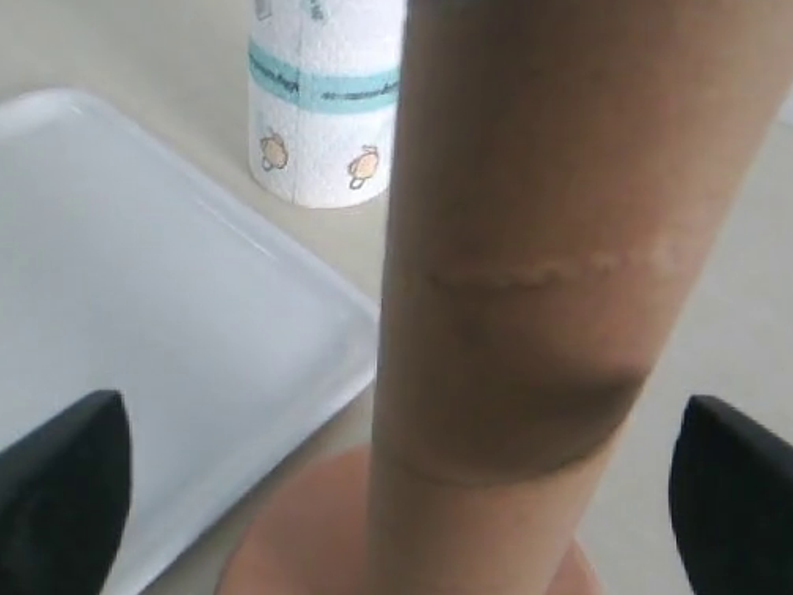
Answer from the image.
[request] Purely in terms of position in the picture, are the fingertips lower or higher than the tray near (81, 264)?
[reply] Lower
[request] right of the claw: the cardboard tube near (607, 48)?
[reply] Yep
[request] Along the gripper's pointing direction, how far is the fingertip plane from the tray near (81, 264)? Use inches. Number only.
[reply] 9.0
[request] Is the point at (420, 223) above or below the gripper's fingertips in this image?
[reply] Above
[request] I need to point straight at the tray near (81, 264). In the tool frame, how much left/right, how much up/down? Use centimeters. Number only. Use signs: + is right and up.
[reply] -14.8, -6.2
